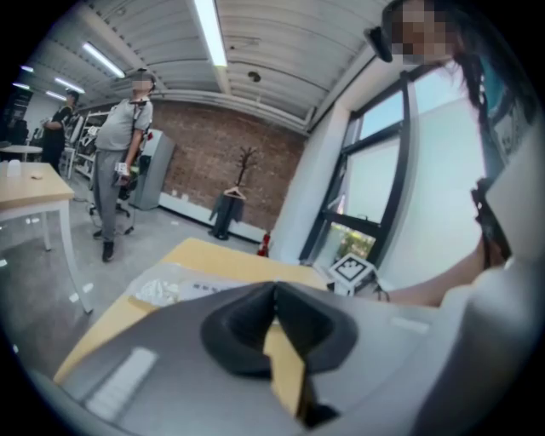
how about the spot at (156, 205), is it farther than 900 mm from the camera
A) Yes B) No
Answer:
A
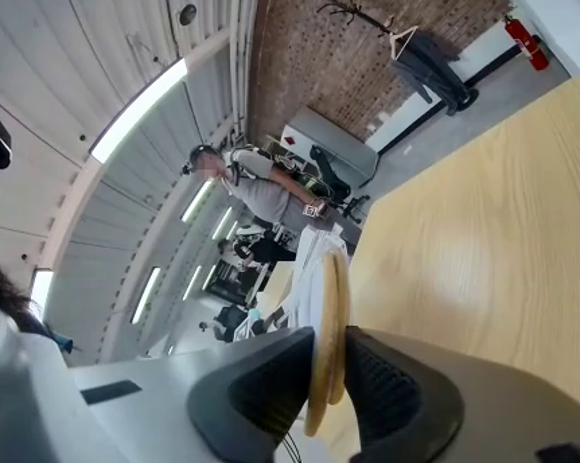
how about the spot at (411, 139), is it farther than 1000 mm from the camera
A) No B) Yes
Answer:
B
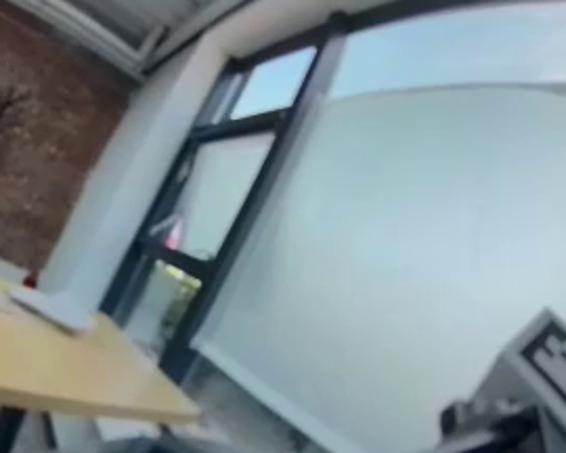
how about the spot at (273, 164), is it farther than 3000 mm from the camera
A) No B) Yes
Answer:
A
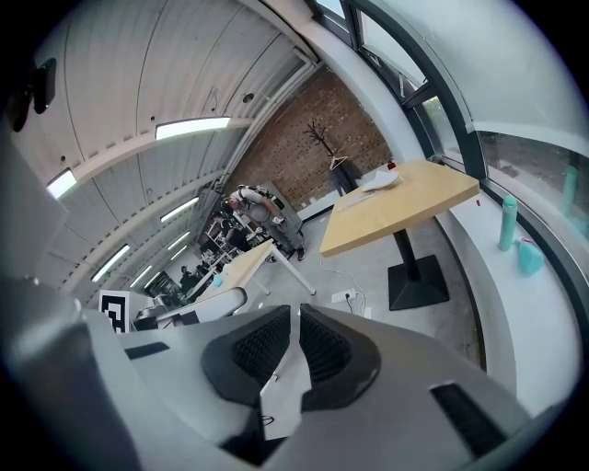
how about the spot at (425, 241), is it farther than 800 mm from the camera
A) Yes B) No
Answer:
A
